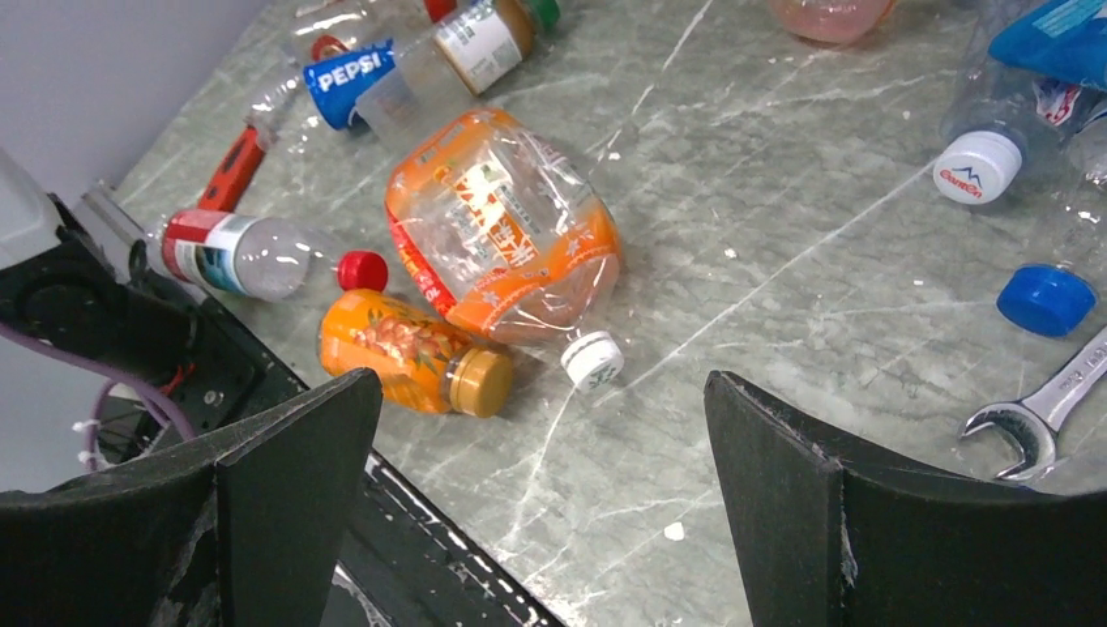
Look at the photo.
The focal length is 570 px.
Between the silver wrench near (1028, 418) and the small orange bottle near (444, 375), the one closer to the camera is the silver wrench.
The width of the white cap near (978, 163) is 3.2 cm.
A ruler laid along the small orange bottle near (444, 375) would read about 12.0 cm.
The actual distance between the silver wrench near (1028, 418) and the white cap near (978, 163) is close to 11.8 cm.
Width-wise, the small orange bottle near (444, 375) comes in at 5.4 cm.
